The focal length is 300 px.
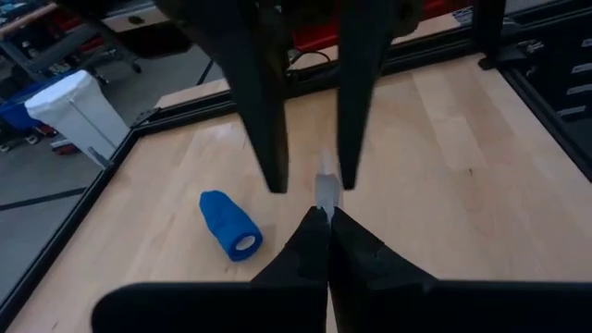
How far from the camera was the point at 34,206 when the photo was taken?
86.09 inches

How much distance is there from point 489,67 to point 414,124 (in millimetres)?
162

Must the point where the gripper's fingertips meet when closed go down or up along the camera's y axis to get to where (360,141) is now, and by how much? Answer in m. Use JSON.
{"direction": "up", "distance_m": 0.028}

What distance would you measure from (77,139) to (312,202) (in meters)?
2.378

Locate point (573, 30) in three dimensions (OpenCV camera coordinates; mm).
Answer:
(423, -212, 456)

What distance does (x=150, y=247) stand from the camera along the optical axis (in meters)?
0.428

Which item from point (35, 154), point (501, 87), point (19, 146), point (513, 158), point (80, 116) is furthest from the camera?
point (19, 146)

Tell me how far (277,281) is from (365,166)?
0.359 metres

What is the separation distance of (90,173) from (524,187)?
2.685 meters

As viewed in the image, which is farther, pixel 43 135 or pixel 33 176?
pixel 43 135

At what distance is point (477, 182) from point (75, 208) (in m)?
0.637

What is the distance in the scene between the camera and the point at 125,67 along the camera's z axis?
3905mm

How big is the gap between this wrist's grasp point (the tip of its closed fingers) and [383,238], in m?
0.236

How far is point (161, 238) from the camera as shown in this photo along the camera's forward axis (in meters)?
0.434

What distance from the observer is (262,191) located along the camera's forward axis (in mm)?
433

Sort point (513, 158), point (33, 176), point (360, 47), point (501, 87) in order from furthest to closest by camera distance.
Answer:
point (33, 176) → point (501, 87) → point (513, 158) → point (360, 47)

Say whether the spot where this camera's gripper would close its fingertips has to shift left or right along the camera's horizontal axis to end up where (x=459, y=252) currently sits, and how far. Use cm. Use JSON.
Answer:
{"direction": "right", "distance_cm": 14.6}

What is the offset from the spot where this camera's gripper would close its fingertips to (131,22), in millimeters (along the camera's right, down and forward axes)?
(-83, -84, 21)

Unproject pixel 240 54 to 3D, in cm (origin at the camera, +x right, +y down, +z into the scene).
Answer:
(-1.9, -3.8, 9.9)

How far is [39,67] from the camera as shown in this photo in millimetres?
2616

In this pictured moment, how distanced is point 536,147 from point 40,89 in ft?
10.483

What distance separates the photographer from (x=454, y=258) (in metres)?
0.285

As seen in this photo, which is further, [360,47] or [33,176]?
[33,176]

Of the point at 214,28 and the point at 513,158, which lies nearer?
the point at 214,28

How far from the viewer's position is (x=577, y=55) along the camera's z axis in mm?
475

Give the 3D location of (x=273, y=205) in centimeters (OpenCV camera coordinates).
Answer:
(-3.3, 5.0, 40.8)

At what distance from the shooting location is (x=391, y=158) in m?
0.398
